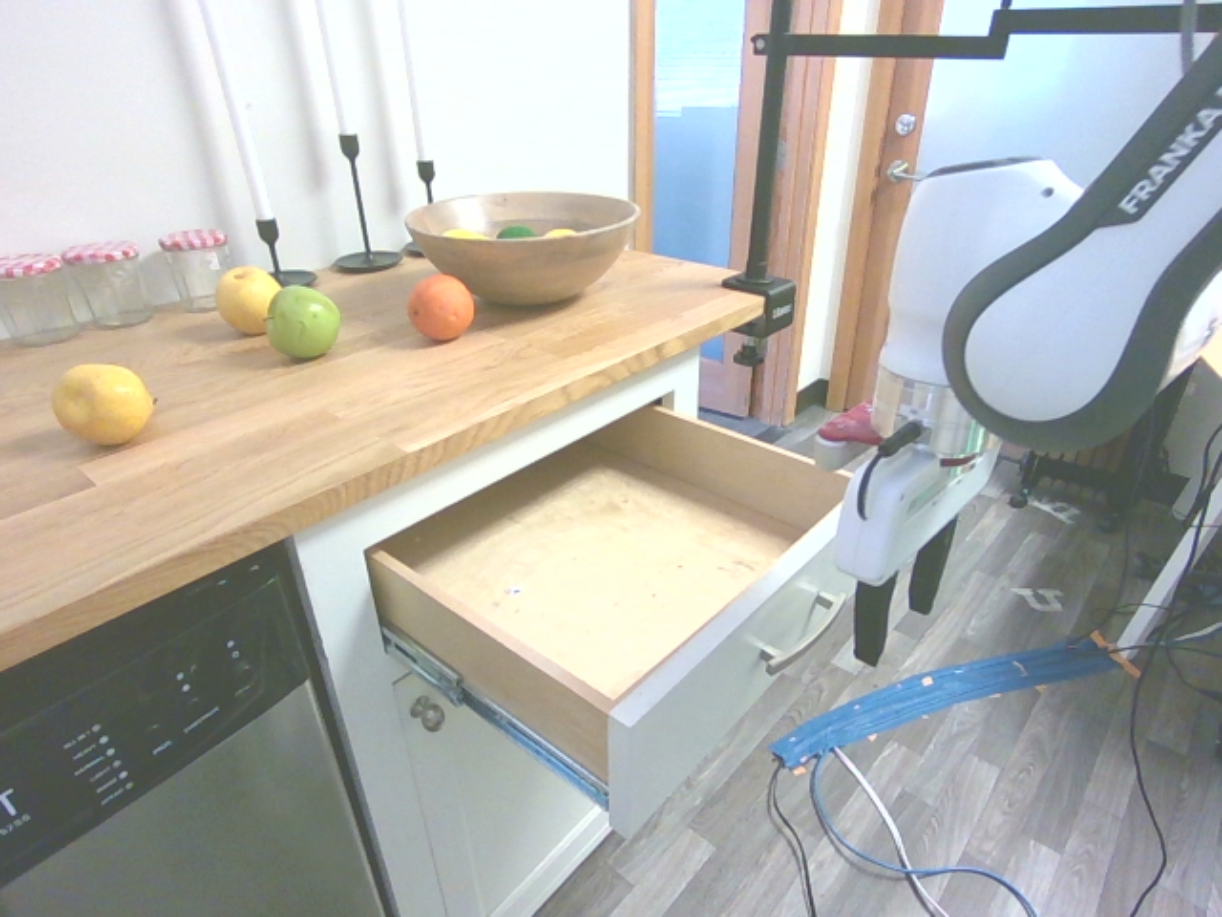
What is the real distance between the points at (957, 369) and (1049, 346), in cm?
4.8
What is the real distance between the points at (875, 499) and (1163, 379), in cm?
17.0
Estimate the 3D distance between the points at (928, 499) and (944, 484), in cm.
3.1
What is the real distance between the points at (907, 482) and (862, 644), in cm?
15.8
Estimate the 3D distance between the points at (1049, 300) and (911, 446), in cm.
16.8
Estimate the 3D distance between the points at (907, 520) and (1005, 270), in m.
0.184
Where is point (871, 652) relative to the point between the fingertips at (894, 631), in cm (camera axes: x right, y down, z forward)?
-3.2, 0.7, -3.8
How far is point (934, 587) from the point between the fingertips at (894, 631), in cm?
5.1
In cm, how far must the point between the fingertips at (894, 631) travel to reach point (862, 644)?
5.2
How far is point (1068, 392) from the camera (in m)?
0.339
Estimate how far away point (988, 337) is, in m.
0.358
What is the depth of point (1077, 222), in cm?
33.0
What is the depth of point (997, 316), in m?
0.354
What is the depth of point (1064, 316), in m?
0.333
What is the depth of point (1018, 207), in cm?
42.4
